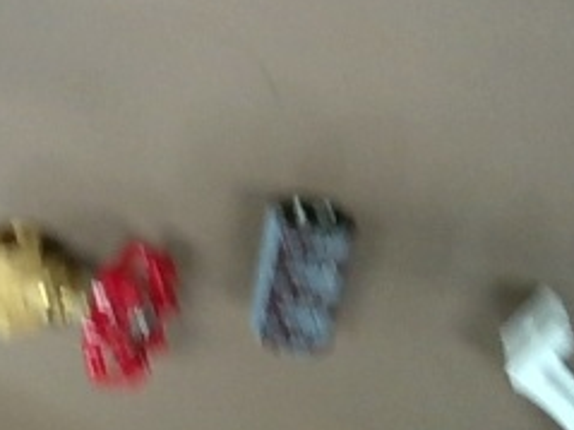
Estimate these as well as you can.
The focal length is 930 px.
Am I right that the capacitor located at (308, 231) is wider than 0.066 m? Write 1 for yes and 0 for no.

0

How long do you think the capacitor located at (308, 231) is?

It's about 0.053 m long.

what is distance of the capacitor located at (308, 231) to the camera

I'd say 0.305 m.

